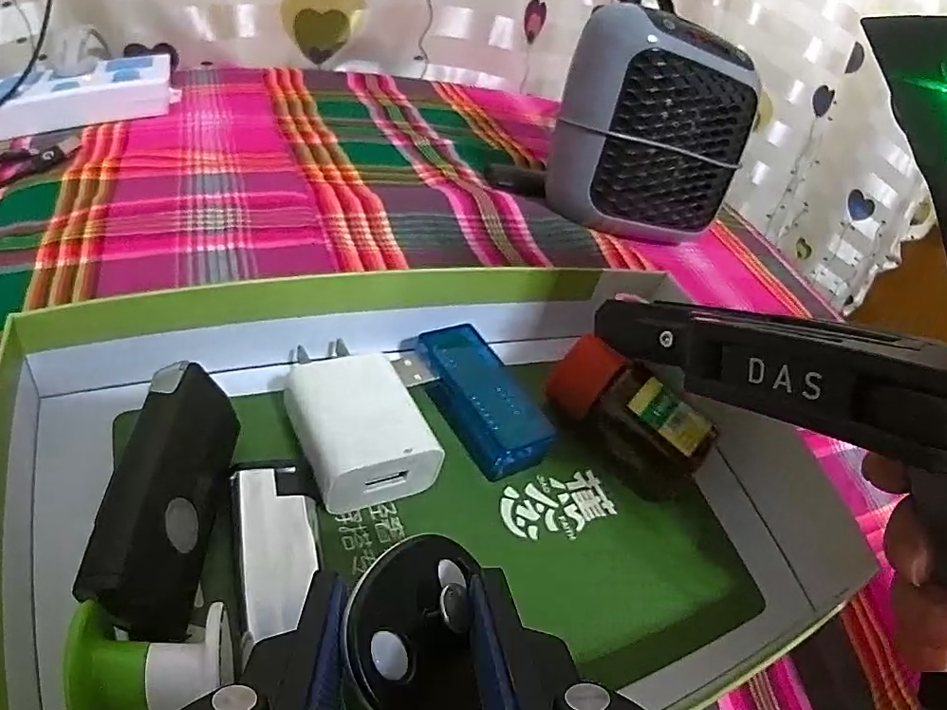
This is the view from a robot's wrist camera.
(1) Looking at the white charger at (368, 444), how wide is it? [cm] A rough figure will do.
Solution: Around 3cm across.
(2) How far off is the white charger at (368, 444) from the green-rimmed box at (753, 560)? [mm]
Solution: Roughly 140mm in a straight line.
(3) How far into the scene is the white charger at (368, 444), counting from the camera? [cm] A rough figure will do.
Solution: The white charger at (368, 444) sits about 15cm away.
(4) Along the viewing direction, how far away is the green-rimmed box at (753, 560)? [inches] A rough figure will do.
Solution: 7in.
